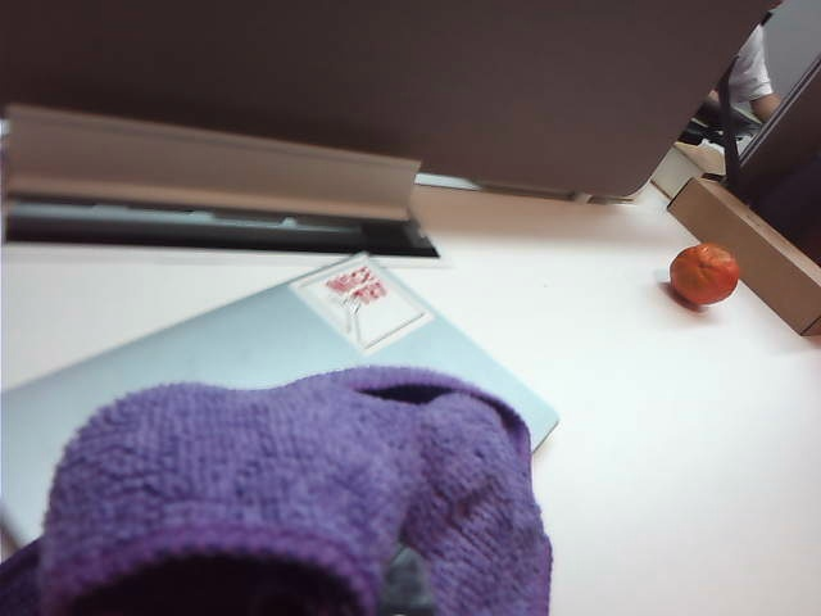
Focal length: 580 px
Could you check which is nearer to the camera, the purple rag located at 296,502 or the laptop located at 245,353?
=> the purple rag
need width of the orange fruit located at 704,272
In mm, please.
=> 83 mm
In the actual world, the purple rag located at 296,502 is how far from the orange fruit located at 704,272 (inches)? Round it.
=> 28 in
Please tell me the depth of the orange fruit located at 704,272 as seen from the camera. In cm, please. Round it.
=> 71 cm
